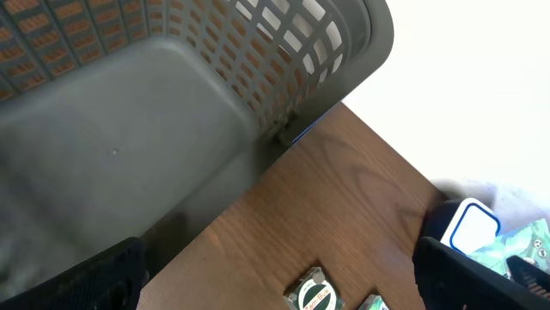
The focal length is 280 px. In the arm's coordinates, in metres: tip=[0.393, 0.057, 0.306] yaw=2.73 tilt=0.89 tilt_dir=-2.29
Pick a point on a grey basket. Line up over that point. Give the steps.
Grey basket: pixel (146, 128)
Going straight down, the gripper lands at: (191, 263)
Gap right in the image ≈ -0.081 m
Gap up in the image ≈ 0.165 m
Image right, in the arm's axes = (cos(yaw), sin(yaw)) = (cos(2.73), sin(2.73)) = (-0.916, 0.400)
Image up, in the arm's axes = (-sin(yaw), cos(yaw)) = (-0.400, -0.916)
Move = gap right × image right + gap up × image up = -0.081 × (-0.916, 0.400) + 0.165 × (-0.400, -0.916) = (0.008, -0.184) m
New position = tip + move = (0.393, 0.057) + (0.008, -0.184) = (0.401, -0.127) m
Distance to move = √(0.008² + (-0.184)²) = 0.184 m
Lined up already (within 0.02 m)? 0.184 ≥ 0.02, so no
